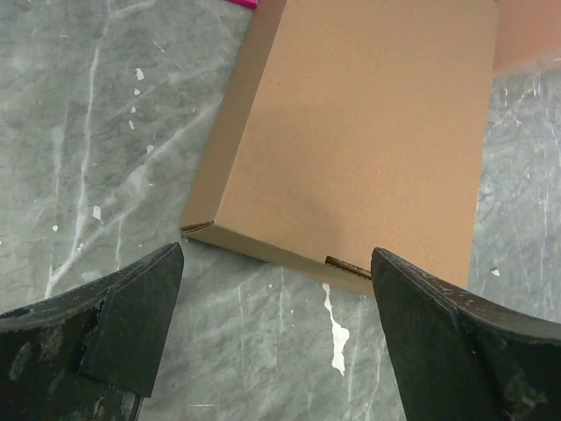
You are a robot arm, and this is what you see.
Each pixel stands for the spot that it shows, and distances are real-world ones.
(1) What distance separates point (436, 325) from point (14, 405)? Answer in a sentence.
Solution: The segment joining point (436, 325) and point (14, 405) has a length of 89 millimetres.
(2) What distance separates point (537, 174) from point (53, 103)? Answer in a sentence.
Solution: The segment joining point (537, 174) and point (53, 103) has a length of 520 millimetres.
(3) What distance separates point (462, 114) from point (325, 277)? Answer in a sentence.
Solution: The segment joining point (462, 114) and point (325, 277) has a length of 152 millimetres.
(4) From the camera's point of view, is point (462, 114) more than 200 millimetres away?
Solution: yes
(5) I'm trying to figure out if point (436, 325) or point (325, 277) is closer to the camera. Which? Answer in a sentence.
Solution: Of point (436, 325) and point (325, 277), the one in front from the camera's view is point (436, 325).
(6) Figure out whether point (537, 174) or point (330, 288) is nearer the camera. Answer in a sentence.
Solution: Between point (537, 174) and point (330, 288), the nearer to the camera turns out to be point (330, 288).
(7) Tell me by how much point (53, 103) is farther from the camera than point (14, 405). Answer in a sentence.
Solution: Along the optical axis, point (53, 103) is offset behind point (14, 405) by 117 millimetres.
